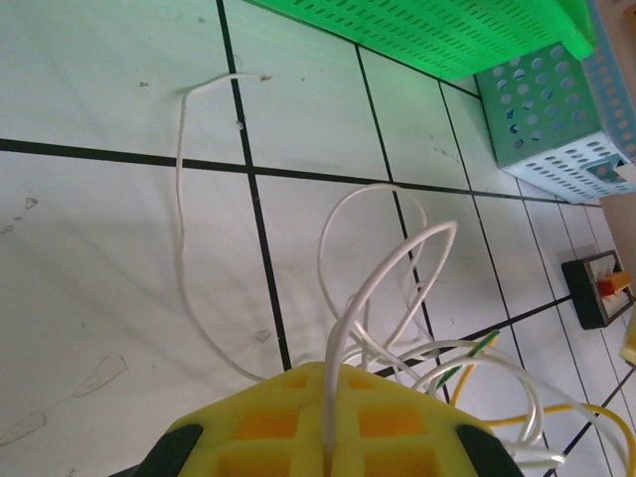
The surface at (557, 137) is 53 mm above the floor.
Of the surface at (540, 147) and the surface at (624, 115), the surface at (540, 147) is lower.
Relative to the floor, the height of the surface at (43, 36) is 0 mm.
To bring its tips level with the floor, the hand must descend 57 mm.
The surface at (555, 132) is 52 mm above the floor.
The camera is 133 mm above the floor.
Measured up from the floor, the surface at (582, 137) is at 69 mm.
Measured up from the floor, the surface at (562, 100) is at 64 mm.
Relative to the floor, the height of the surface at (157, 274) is 0 mm.
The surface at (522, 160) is 22 mm above the floor.
